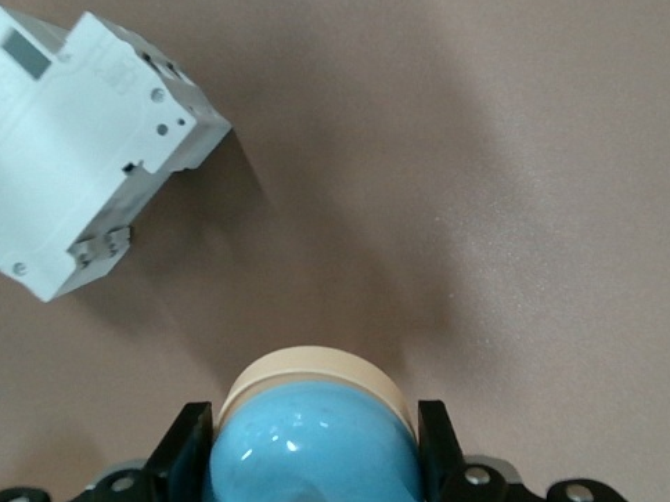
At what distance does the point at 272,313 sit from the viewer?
7.54 inches

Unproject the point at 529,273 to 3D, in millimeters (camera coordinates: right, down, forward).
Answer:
(66, 7, 180)

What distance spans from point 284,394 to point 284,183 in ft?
0.246

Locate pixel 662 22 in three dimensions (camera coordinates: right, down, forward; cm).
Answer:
(10.3, -7.2, 16.1)

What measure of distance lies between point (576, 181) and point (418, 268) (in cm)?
5.9

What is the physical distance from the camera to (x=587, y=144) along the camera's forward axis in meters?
0.170

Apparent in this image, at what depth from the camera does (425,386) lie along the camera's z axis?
0.191m

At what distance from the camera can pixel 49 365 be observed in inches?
8.02

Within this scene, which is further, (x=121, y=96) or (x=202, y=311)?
(x=202, y=311)

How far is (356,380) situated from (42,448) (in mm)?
141

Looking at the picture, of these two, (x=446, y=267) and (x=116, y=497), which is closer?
(x=116, y=497)

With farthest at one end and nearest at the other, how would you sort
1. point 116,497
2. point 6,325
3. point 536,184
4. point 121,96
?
1. point 6,325
2. point 536,184
3. point 121,96
4. point 116,497

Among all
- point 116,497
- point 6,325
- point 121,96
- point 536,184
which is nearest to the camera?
point 116,497

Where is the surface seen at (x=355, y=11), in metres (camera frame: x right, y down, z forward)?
(0.007, -0.077, 0.169)

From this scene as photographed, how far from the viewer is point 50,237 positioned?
15.8 cm

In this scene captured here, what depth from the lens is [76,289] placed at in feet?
0.646

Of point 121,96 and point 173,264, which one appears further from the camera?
point 173,264

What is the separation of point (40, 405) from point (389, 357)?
13.4 centimetres

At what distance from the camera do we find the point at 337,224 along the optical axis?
0.183m

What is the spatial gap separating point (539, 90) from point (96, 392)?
0.190 metres

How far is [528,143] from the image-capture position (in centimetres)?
17.2

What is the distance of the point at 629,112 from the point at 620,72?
1.3cm

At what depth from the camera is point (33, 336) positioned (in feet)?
0.663
